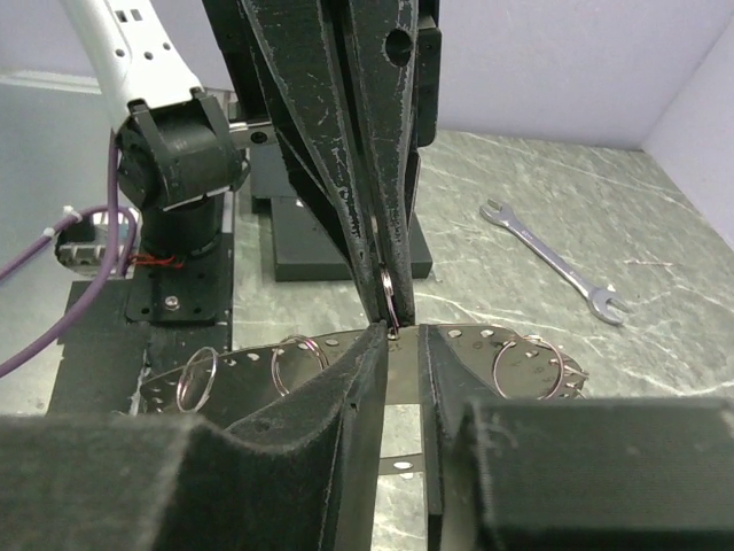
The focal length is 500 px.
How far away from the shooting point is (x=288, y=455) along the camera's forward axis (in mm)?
47

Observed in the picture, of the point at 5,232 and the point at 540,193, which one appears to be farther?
the point at 540,193

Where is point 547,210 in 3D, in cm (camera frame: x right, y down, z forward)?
(25.1, -9.0, 66.7)

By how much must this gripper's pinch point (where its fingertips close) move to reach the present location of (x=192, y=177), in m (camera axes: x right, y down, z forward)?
(-0.144, -0.093, 0.248)

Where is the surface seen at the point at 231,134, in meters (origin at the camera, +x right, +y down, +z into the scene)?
(-0.106, -0.111, 0.408)

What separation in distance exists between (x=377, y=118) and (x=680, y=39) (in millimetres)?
834

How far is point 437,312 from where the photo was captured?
0.505m

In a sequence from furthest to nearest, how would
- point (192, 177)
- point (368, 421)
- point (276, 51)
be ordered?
1. point (192, 177)
2. point (276, 51)
3. point (368, 421)

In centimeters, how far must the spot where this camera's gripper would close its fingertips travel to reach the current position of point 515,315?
40.1

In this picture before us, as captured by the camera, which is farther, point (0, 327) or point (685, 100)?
point (685, 100)

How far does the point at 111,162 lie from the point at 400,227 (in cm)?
35.3

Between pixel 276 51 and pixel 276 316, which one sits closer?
pixel 276 51

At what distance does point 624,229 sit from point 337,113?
0.651 metres

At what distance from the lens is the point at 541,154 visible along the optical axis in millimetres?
769

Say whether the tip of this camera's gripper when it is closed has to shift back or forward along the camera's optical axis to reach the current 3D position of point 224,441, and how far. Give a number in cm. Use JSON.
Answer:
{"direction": "back", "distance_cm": 10.8}

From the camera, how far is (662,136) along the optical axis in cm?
83.1

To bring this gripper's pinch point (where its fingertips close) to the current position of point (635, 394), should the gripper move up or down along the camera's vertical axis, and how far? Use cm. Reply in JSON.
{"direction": "down", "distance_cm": 10.5}

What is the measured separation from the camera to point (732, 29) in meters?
0.702

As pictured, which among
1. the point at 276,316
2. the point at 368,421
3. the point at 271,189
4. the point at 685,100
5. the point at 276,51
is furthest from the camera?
the point at 685,100

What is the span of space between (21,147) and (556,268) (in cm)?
60.3

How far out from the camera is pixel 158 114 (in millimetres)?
386

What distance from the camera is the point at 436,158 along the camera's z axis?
0.699 metres

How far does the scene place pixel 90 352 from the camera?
41.0cm

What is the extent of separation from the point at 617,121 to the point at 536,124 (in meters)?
0.160

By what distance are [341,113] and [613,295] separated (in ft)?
1.724

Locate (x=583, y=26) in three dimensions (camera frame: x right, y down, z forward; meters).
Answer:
(0.315, -0.363, 0.690)

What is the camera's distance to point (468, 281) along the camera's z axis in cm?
54.4
